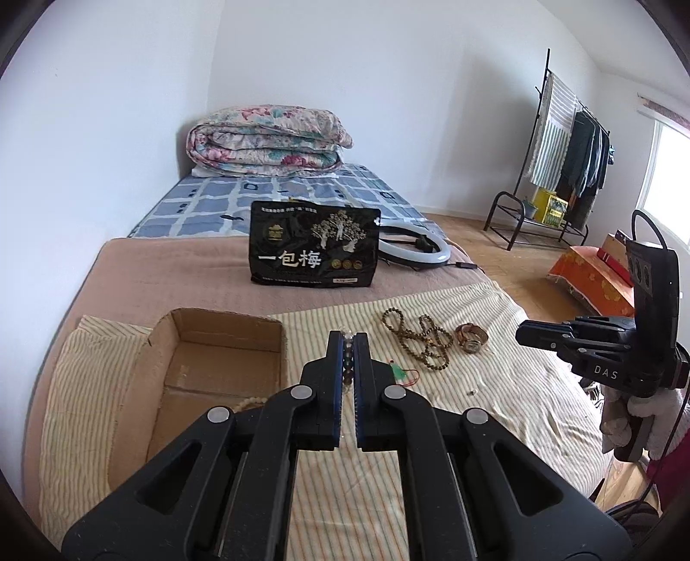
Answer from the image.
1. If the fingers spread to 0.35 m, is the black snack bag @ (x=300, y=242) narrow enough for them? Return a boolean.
True
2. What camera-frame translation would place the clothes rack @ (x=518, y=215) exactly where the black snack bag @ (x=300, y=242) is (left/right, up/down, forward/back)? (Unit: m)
1.428 m left, 0.392 m down, 1.268 m back
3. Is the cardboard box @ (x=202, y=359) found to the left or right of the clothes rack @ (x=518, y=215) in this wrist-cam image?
Left
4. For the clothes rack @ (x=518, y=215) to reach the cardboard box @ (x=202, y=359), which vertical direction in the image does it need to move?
Down
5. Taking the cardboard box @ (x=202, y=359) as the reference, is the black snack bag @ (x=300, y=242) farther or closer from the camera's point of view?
Farther
